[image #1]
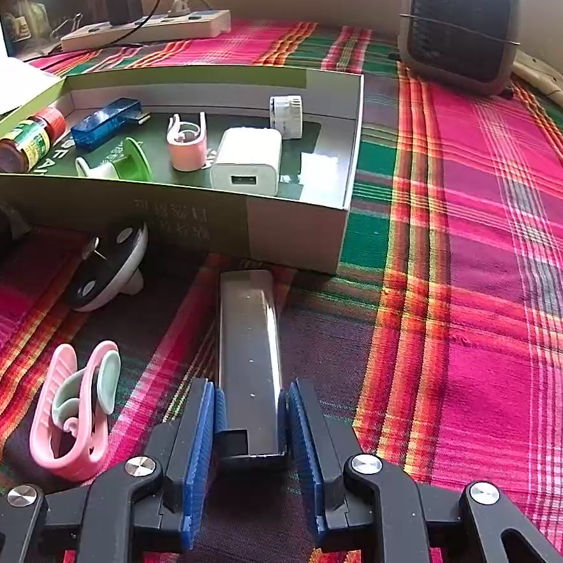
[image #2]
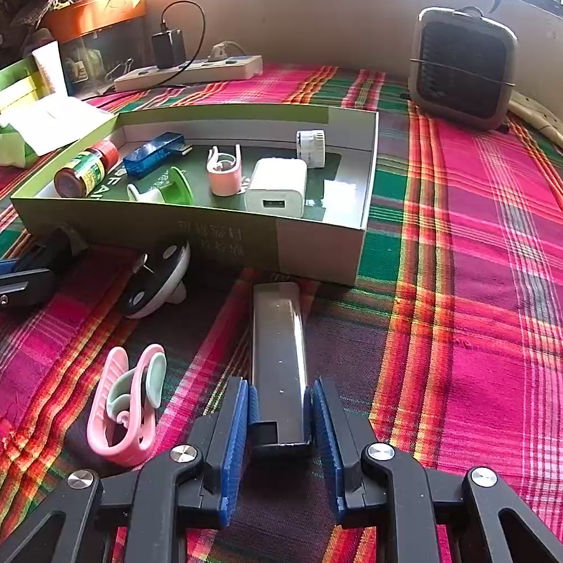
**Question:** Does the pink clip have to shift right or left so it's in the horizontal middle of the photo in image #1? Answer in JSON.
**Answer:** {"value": "right"}

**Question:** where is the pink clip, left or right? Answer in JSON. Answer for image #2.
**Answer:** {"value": "left"}

